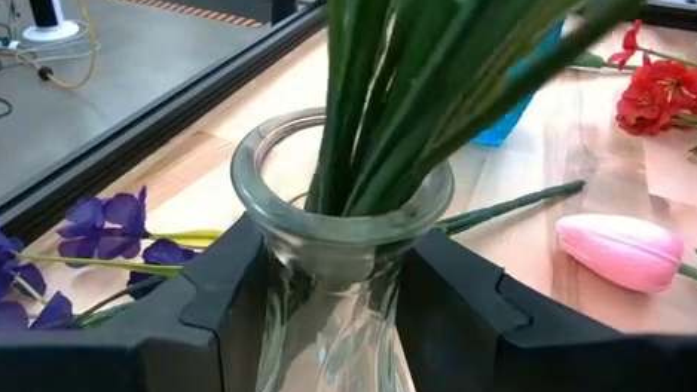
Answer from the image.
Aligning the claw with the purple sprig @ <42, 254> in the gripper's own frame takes 12.5 centimetres to the left and 6.9 centimetres down.
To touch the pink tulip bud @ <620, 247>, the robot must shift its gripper 13.3 centimetres to the right, 5.3 centimetres down and 8.0 centimetres forward.
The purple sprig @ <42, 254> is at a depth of 22.7 centimetres.
